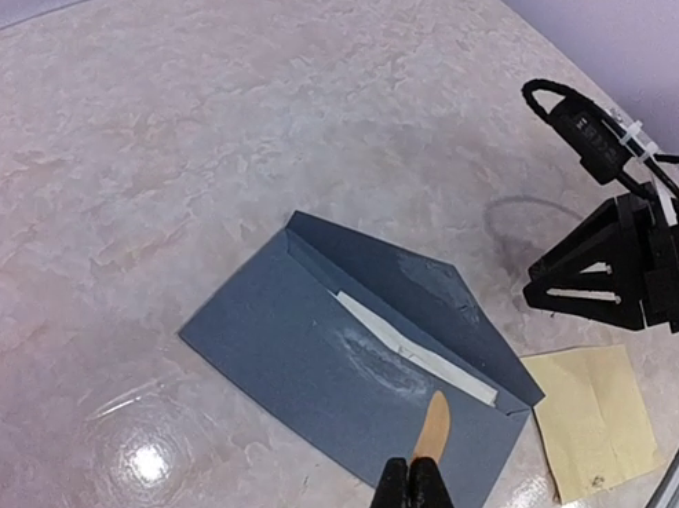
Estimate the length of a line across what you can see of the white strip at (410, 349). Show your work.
Real size ≈ 12.6 cm
Opposite edges: (340, 304), (493, 402)
Size in the image = sqrt((493 - 340)^2 + (402 - 304)^2) = 182 px
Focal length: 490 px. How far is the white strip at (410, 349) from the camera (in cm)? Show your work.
Distance = focal length * real size / size in the image = 490 * 12.6 / 182 = 33.9 cm
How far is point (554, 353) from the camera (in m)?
0.360
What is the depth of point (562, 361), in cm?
35.9
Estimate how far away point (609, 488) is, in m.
0.307
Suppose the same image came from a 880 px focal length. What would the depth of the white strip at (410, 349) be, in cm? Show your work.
Distance = focal length * real size / size in the image = 880 * 12.6 / 182 = 60.9 cm
